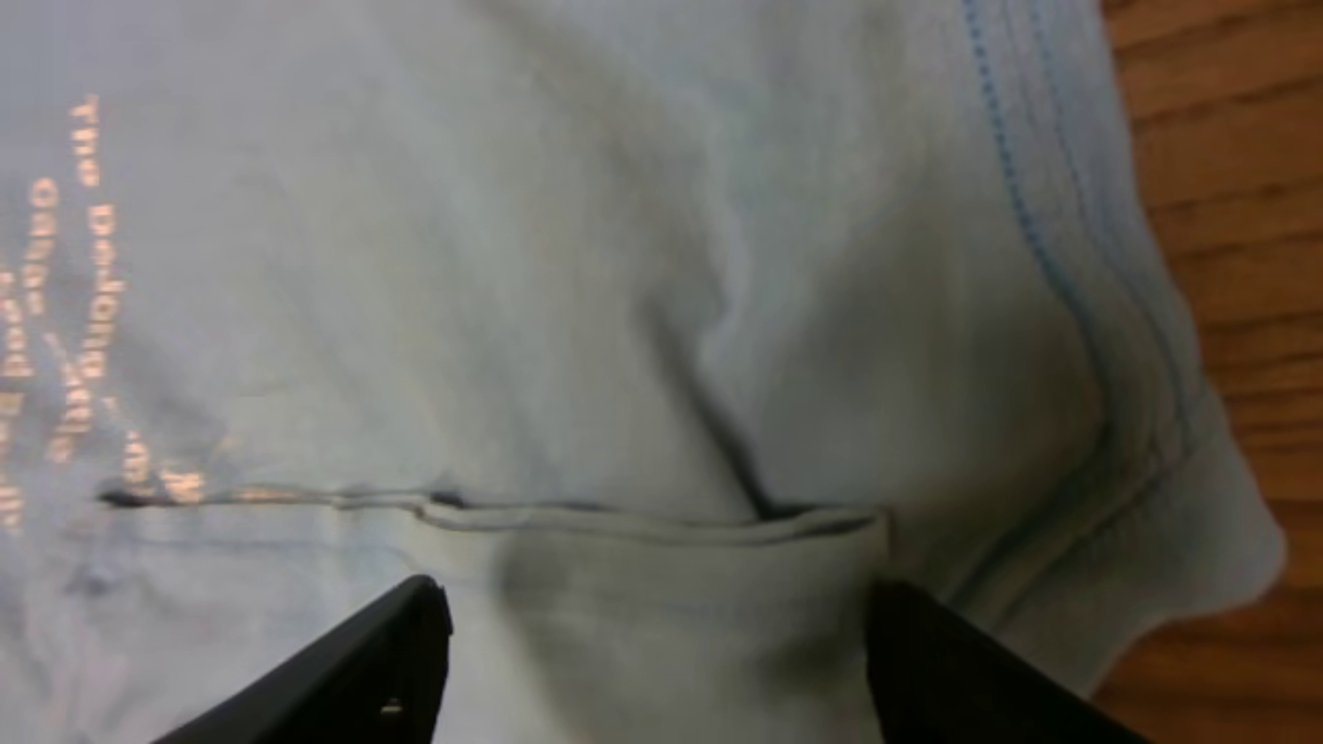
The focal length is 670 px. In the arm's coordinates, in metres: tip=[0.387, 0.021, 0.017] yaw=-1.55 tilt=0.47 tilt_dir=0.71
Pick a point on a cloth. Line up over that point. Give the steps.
Cloth: pixel (631, 311)
Going straight down, the gripper lands at: (695, 560)
Gap right in the picture: about -0.013 m
Gap up in the picture: about 0.043 m
Picture right, in the arm's axes = (cos(yaw), sin(yaw)) = (cos(-1.55), sin(-1.55)) = (0.021, -1.000)
Picture up, in the arm's axes = (-sin(yaw), cos(yaw)) = (1.000, 0.021)
Move = gap right * picture right + gap up * picture up = -0.013 * (0.021, -1.000) + 0.043 * (1.000, 0.021) = (0.043, 0.014) m
Target = tip + move = (0.387, 0.021) + (0.043, 0.014) = (0.430, 0.035) m
Length of the move = sqrt(0.043^2 + 0.014^2) = 0.045 m
Lined up before the move (within 0.02 m)? 0.045 >= 0.02, so no
